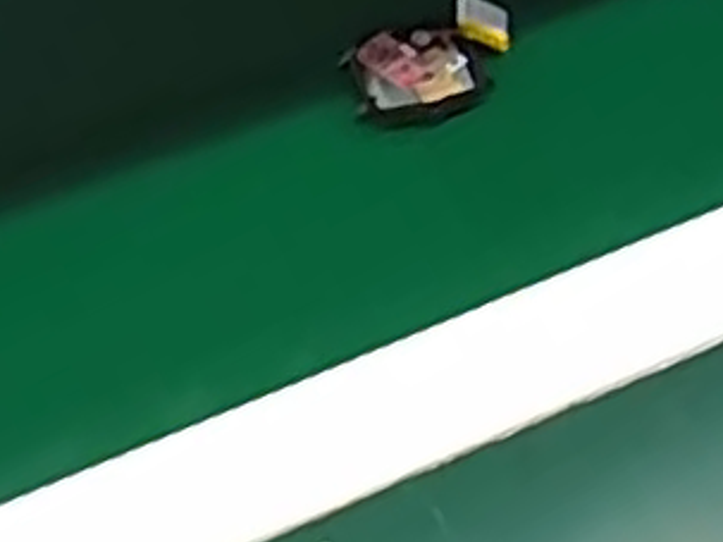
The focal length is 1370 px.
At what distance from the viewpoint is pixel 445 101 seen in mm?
467

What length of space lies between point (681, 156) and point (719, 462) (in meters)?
0.12

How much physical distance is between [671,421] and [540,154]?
111 mm

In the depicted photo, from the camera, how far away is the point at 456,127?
0.47m

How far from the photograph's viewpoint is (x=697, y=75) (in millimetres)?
491

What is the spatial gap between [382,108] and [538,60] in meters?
0.06

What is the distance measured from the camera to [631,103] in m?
0.49

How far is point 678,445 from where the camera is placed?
40.6 centimetres

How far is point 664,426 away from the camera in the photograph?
1.341 ft

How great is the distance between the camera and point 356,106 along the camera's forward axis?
46.7 centimetres

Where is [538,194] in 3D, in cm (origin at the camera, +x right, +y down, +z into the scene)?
(6.0, -2.6, 46.6)

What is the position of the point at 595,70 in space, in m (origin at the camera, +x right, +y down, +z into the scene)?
(0.084, -0.072, 0.492)

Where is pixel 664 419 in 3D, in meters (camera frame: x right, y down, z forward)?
(0.090, 0.044, 0.409)

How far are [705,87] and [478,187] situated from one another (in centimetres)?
9.6

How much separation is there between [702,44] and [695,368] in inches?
5.54

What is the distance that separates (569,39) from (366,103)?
0.08m

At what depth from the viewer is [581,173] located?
47.3 centimetres

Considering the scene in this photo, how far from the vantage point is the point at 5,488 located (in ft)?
1.33
